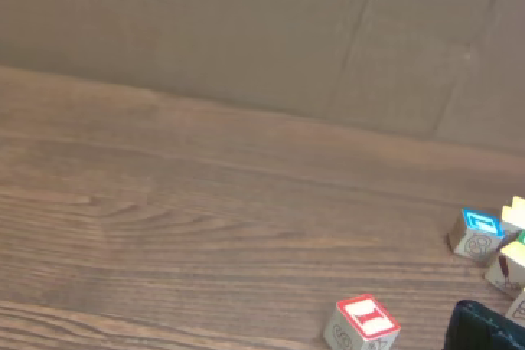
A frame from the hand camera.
[request] If you push the pale cube @ (361, 330) toward the centre of the photo, on which side of it are you, right or left?
[reply] Right.
[request] If the camera pans right, will the pale cube @ (361, 330) drift toward the middle of the frame?
[reply] Yes.
